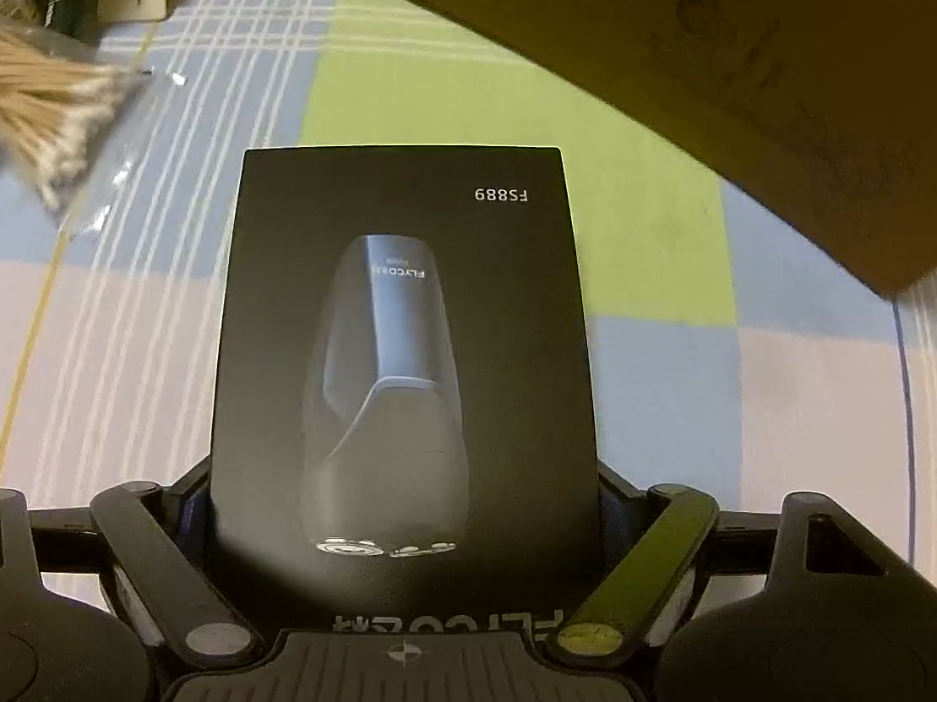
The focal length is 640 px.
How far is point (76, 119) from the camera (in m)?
0.19
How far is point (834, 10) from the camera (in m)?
0.12
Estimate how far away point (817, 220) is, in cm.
18.0
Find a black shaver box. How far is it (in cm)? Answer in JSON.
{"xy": [406, 432], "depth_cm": 10.9}
